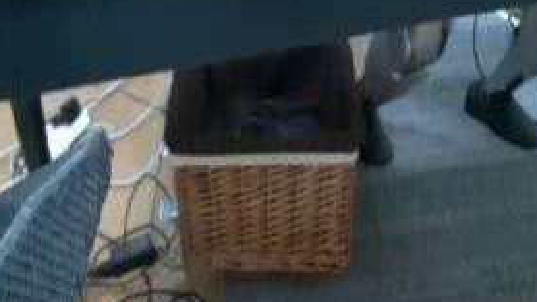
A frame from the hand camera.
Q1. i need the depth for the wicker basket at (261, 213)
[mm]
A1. Roughly 1035 mm.

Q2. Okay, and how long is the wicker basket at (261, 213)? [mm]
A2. Roughly 286 mm.

